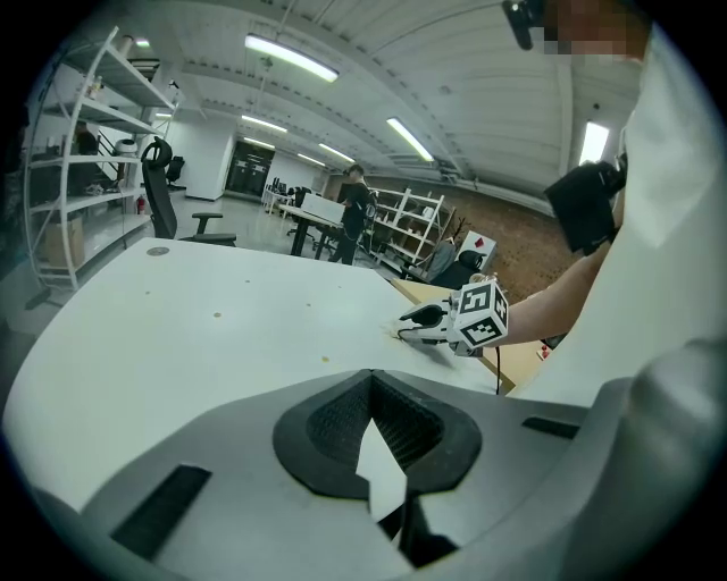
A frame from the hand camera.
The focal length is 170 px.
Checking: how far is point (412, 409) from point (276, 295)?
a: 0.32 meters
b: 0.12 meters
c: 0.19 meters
a
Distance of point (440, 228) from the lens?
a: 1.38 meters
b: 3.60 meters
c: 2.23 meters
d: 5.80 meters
b
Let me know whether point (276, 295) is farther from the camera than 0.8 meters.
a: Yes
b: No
b
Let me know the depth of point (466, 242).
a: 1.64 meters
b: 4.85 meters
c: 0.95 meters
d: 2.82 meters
d
